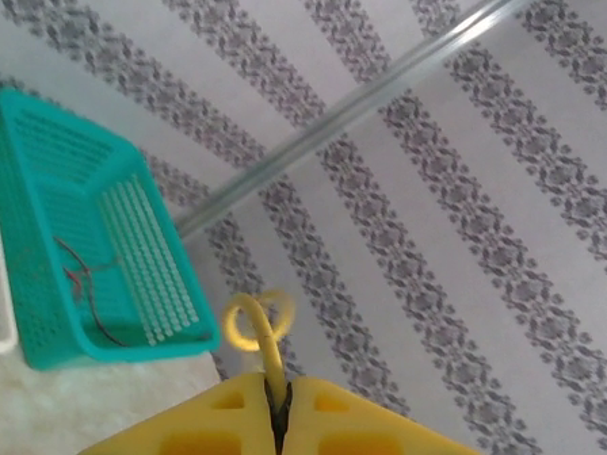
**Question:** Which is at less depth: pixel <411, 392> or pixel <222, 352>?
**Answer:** pixel <411, 392>

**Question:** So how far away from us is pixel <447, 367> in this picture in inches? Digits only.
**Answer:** 31.6

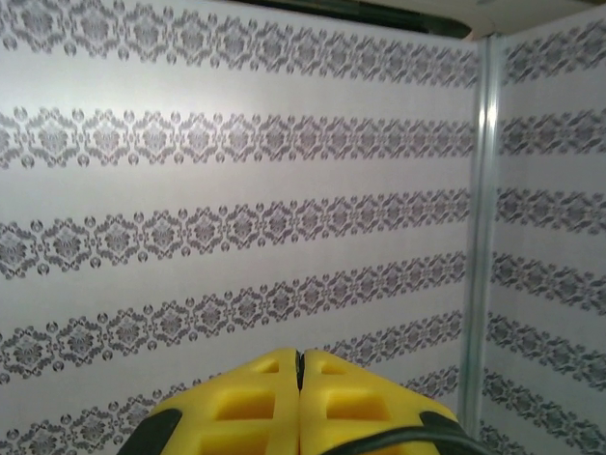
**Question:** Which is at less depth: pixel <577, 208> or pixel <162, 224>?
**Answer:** pixel <162, 224>

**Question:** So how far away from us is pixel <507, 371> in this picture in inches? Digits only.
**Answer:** 31.6

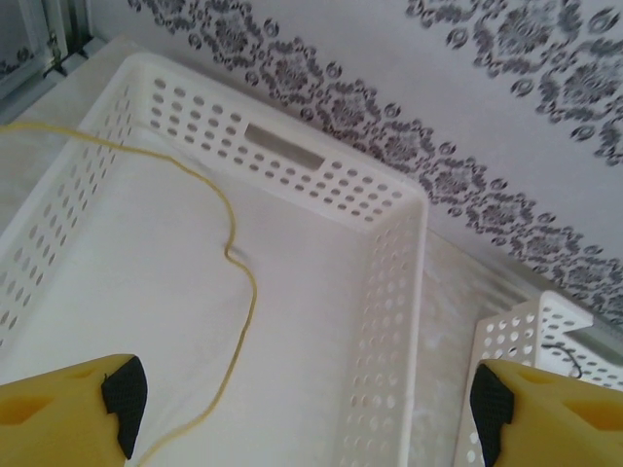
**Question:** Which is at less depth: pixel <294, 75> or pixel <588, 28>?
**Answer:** pixel <588, 28>

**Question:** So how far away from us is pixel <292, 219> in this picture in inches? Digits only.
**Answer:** 14.0

